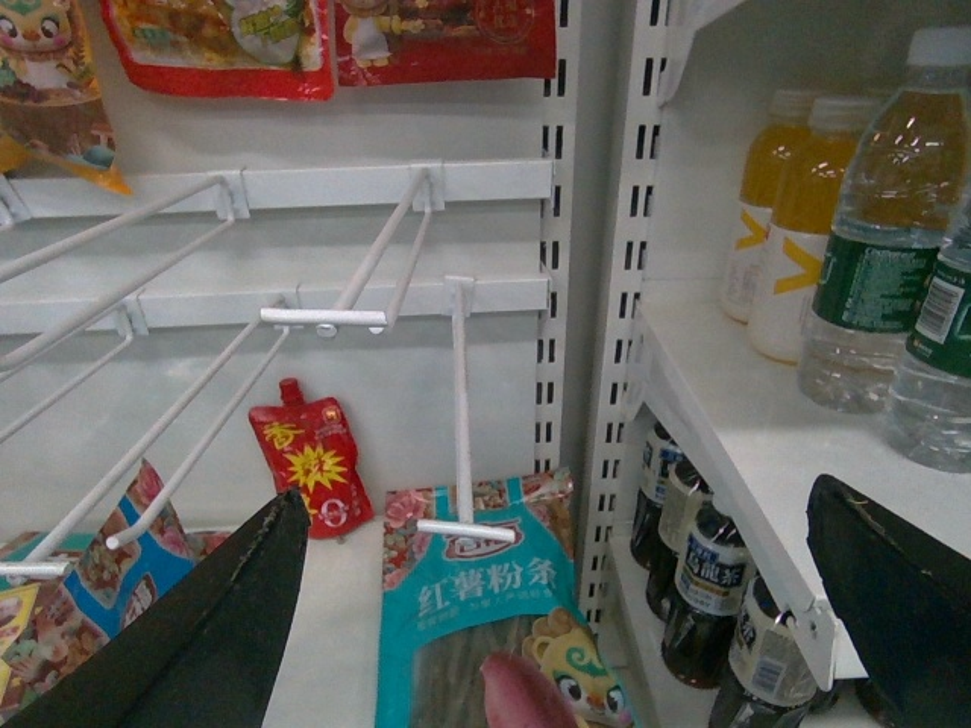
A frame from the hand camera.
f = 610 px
From the wrist cam's point of view, where is the teal snack packet at (x=486, y=607) relative to the gripper's aim, horizontally and vertically in cm?
Answer: left 2.0 cm; down 35.1 cm
How far off is the teal snack packet at (x=486, y=607) from whoever took this picture in cm?
Answer: 50.7 cm
